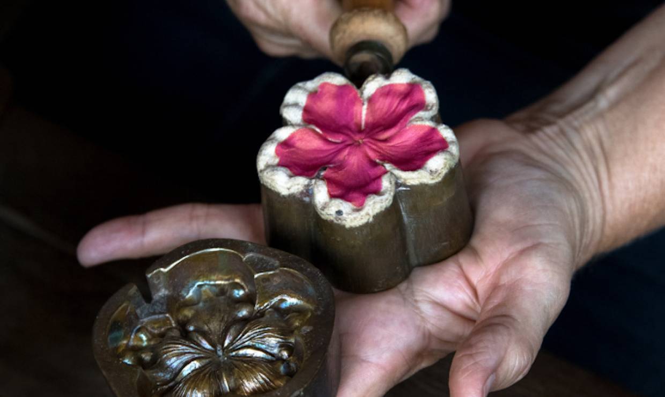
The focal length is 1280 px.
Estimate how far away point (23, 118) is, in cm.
50.6
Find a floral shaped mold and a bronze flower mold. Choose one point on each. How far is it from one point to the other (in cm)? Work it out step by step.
Floral shaped mold: pixel (356, 145), depth: about 40.9 cm
Bronze flower mold: pixel (364, 179), depth: about 40.0 cm
Difference across the image: about 1.1 cm
Depth difference = 40.9 - 40.0 = 0.9 cm
Distance = sqrt(difference across the image^2 + depth difference^2) = sqrt(1.1^2 + 0.9^2) = 1.4 cm
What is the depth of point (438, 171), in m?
0.397
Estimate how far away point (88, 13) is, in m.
0.598
